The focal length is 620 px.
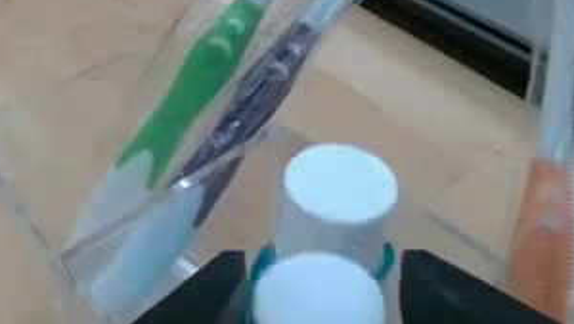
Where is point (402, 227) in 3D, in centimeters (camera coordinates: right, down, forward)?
(4.5, 2.6, 24.3)

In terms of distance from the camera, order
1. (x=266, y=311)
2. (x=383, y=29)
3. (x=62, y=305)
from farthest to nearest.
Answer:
1. (x=383, y=29)
2. (x=62, y=305)
3. (x=266, y=311)

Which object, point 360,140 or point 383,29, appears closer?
point 360,140

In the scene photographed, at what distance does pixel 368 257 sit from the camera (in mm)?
116

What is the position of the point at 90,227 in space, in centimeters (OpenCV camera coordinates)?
(-5.5, 1.8, 17.0)

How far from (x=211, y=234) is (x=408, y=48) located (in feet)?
0.563

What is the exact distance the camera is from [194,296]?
83mm

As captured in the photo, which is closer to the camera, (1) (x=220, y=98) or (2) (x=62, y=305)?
(1) (x=220, y=98)

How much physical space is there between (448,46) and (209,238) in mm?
184

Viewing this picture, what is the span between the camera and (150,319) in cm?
7.5

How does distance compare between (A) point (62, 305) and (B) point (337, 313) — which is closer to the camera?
(B) point (337, 313)

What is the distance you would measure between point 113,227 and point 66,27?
0.221 m

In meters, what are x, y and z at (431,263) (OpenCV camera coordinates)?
(0.023, 0.016, 0.100)

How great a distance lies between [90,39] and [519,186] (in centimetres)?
23.6

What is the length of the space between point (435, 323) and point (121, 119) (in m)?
0.226

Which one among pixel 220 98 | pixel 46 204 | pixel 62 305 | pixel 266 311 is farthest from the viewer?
pixel 46 204

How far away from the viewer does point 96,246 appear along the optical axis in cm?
17.0

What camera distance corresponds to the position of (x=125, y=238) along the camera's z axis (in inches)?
6.55

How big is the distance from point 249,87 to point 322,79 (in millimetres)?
174

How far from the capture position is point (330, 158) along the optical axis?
0.406ft

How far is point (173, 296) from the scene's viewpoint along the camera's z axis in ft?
0.274

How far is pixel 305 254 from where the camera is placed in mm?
107

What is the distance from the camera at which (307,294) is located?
100 millimetres
